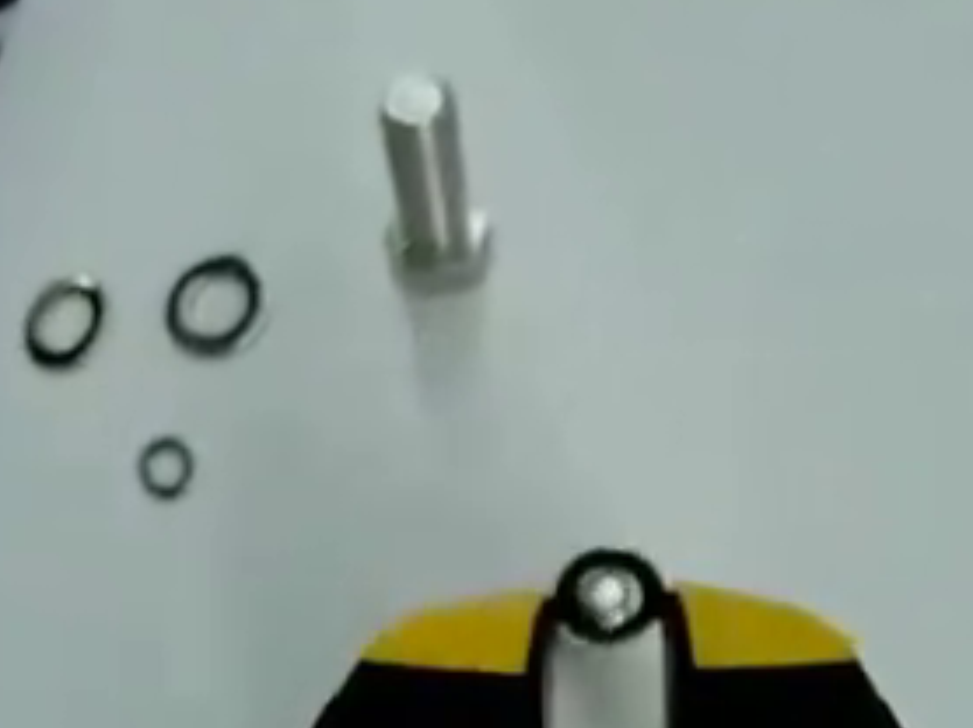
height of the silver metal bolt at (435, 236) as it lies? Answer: Around 2.6 in.
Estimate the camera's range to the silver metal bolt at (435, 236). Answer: Around 8.2 in.
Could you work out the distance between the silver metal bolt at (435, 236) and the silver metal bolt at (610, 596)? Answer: Around 4.6 in.
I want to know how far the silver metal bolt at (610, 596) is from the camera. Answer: Around 4.9 in.
